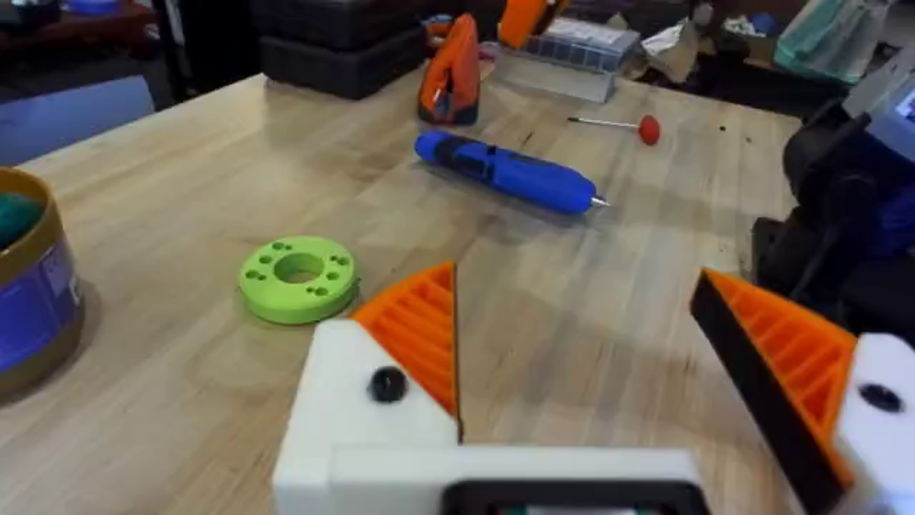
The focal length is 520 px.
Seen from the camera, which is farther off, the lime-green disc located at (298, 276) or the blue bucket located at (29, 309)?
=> The lime-green disc is farther.
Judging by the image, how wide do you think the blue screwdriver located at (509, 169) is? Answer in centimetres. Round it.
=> Around 4 centimetres, I'd say.
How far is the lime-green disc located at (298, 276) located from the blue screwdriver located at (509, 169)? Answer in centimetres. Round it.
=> They're about 24 centimetres apart.
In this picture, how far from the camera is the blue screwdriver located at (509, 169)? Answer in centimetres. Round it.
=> Estimated at 53 centimetres.
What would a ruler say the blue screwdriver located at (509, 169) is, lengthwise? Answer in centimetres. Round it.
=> close to 22 centimetres
